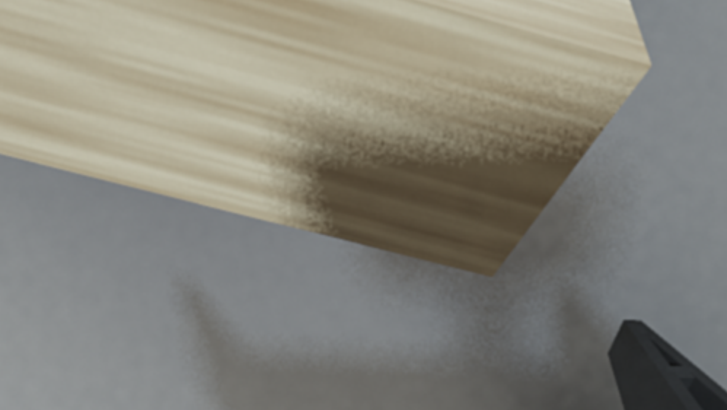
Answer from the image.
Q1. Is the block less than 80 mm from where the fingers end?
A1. yes

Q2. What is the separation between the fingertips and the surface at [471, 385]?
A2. 139 mm away.

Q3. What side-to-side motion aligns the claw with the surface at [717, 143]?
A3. 90 mm right, more or less.

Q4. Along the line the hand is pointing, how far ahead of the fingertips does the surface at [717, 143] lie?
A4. Roughly 48 mm.

